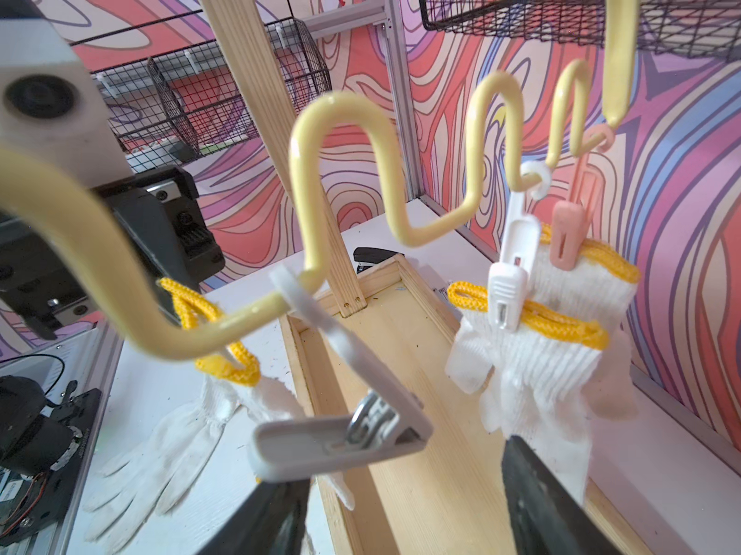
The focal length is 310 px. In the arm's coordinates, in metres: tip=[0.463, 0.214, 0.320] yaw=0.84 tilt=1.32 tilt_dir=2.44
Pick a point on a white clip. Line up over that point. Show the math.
White clip: pixel (510, 272)
Going straight down, the gripper lands at: (412, 454)
Error right in the picture ≈ 0.042 m
Error up in the picture ≈ 0.062 m
Picture right, in the arm's axes = (cos(yaw), sin(yaw)) = (cos(0.84), sin(0.84)) = (0.667, 0.745)
Picture up, in the arm's axes = (-sin(yaw), cos(yaw)) = (-0.745, 0.667)
Move = error right · picture right + error up · picture up = 0.042 · (0.667, 0.745) + 0.062 · (-0.745, 0.667) = (-0.018, 0.073) m
Target = tip + move = (0.463, 0.214) + (-0.018, 0.073) = (0.445, 0.287) m
Length of the move = √((-0.018)² + 0.073²) = 0.075 m
Already lined up (within 0.02 m)? 0.075 ≥ 0.02, so no
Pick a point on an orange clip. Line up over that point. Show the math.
Orange clip: pixel (574, 211)
Going straight down, the gripper lands at: (412, 454)
Error right in the picture ≈ 0.083 m
Error up in the picture ≈ 0.100 m
Picture right, in the arm's axes = (cos(yaw), sin(yaw)) = (cos(0.84), sin(0.84)) = (0.667, 0.745)
Picture up, in the arm's axes = (-sin(yaw), cos(yaw)) = (-0.745, 0.667)
Move = error right · picture right + error up · picture up = 0.083 · (0.667, 0.745) + 0.100 · (-0.745, 0.667) = (-0.019, 0.129) m
Target = tip + move = (0.463, 0.214) + (-0.019, 0.129) = (0.444, 0.343) m
Length of the move = √((-0.019)² + 0.129²) = 0.130 m
Already lined up (within 0.02 m)? 0.130 ≥ 0.02, so no
